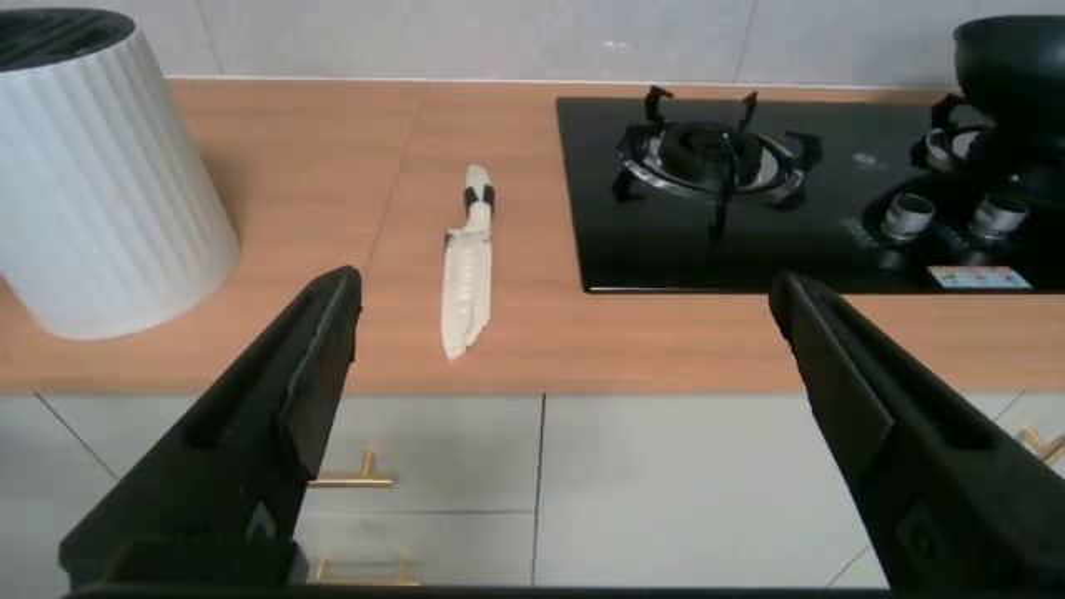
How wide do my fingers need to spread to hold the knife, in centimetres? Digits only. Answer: 4.0
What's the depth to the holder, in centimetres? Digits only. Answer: 34.5
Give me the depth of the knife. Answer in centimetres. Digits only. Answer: 45.0
